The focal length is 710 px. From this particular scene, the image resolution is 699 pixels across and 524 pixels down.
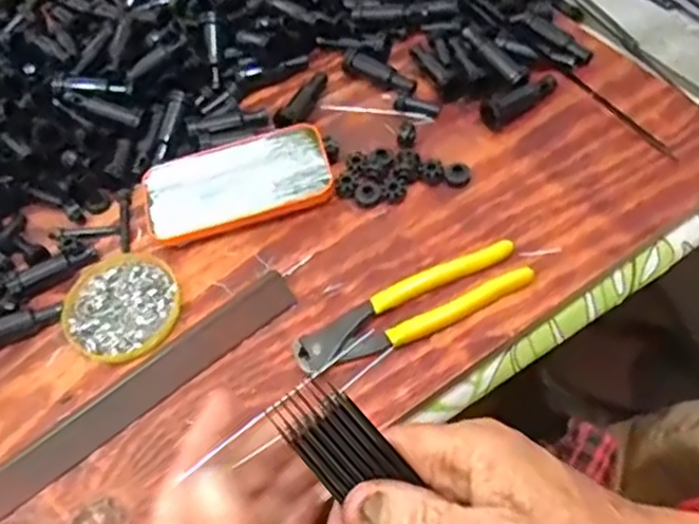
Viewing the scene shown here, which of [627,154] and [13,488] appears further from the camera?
[627,154]

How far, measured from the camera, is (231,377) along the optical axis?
47.9cm

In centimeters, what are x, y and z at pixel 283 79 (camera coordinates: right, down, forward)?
(-5.9, -16.4, 63.7)

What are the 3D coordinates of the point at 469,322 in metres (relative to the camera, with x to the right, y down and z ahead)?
(0.080, 0.041, 0.474)

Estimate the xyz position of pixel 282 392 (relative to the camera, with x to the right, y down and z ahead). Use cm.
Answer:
(-4.4, 8.6, 46.8)

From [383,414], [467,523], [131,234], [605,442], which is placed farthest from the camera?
[131,234]

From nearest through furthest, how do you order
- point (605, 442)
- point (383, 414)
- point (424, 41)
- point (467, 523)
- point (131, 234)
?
point (467, 523) → point (383, 414) → point (605, 442) → point (131, 234) → point (424, 41)

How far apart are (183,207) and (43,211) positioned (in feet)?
0.439

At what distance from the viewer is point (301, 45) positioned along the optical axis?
0.640 m

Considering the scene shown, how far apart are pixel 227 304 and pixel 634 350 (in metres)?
0.849

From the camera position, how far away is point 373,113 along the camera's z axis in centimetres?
59.8

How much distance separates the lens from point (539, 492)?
26.1 cm

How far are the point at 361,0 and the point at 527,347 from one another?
1.163 feet

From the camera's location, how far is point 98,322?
20.12 inches

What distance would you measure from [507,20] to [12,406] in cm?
49.6

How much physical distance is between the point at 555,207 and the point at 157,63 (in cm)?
35.3

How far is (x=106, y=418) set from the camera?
18.72 inches

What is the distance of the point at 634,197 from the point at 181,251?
33.9 cm

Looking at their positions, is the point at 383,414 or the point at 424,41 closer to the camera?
the point at 383,414

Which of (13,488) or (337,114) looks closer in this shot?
(13,488)

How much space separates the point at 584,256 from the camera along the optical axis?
1.595 ft

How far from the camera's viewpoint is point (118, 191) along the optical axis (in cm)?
58.2

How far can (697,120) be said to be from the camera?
0.542m
